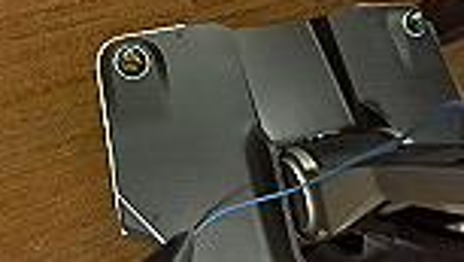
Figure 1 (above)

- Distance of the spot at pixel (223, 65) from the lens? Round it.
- 46 cm
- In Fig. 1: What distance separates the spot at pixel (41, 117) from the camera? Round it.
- 66 cm
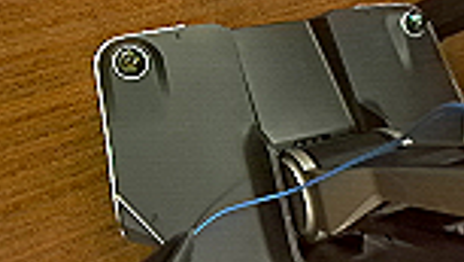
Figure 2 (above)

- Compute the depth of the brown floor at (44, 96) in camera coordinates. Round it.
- 67 cm
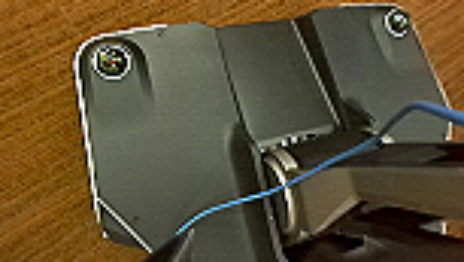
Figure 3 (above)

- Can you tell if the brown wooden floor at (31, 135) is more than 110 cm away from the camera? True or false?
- false
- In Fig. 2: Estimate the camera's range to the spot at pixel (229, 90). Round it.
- 45 cm
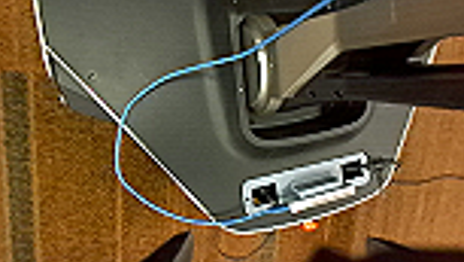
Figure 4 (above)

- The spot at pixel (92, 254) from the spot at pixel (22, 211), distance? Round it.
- 19 cm
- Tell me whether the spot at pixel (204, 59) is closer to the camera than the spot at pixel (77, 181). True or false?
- true
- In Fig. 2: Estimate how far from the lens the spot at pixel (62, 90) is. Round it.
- 68 cm
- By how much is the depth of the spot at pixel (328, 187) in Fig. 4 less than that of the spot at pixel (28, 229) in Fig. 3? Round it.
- 21 cm
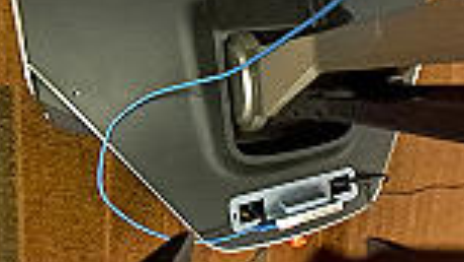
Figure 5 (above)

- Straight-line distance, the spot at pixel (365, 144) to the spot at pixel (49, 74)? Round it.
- 47 cm
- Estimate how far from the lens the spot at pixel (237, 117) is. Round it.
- 34 cm
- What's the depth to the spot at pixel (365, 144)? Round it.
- 47 cm
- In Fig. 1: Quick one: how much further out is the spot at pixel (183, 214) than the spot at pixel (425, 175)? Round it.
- 16 cm
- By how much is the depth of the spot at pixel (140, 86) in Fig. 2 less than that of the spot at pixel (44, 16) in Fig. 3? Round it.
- 25 cm
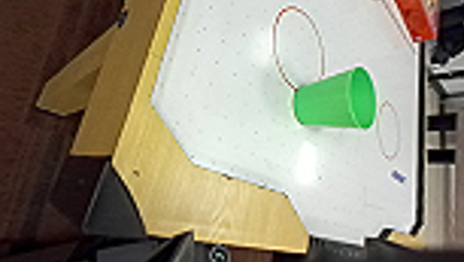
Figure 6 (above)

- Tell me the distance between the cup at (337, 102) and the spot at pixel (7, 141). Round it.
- 88 cm
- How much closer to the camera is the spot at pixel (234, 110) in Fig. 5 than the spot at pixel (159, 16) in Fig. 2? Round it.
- 41 cm
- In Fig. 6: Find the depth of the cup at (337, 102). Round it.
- 31 cm
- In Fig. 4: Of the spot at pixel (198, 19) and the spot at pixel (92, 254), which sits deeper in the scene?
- the spot at pixel (92, 254)
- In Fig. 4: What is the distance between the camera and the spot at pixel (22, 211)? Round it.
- 62 cm
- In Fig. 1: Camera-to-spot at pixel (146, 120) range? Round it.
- 42 cm
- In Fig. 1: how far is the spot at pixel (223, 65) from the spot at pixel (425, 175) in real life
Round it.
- 32 cm
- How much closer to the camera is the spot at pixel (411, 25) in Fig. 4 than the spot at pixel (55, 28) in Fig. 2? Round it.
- 53 cm
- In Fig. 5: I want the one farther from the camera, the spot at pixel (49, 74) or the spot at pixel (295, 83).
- the spot at pixel (49, 74)
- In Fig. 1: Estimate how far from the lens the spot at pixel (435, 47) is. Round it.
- 56 cm
